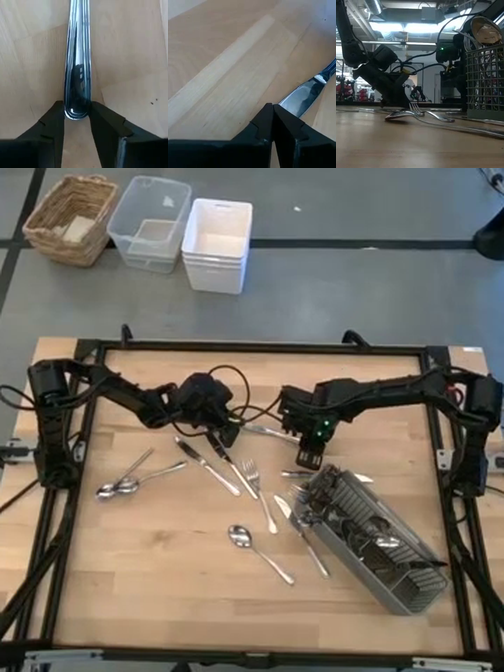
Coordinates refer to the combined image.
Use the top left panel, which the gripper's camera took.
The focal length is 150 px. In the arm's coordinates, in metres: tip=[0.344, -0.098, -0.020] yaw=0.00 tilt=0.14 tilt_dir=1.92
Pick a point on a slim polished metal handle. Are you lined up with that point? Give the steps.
Slim polished metal handle: at (76, 65)
Going straight down, the gripper lands at: (76, 108)
Gap right in the image ≈ -0.002 m
Gap up in the image ≈ 0.033 m
Image right, in the arm's axes = (cos(yaw), sin(yaw)) = (cos(0.00), sin(0.00)) = (1.000, 0.000)
Image up, in the arm's axes = (-sin(yaw), cos(yaw)) = (0.000, 1.000)
Move = gap right × image right + gap up × image up = -0.002 × (1.000, 0.000) + 0.033 × (0.000, 1.000) = (-0.002, 0.033) m
Goal = tip + move = (0.344, -0.098) + (-0.002, 0.033) = (0.342, -0.065) m
Distance to move = √((-0.002)² + 0.033²) = 0.033 m
Lined up (within 0.02 m)? 0.033 ≥ 0.02, so no
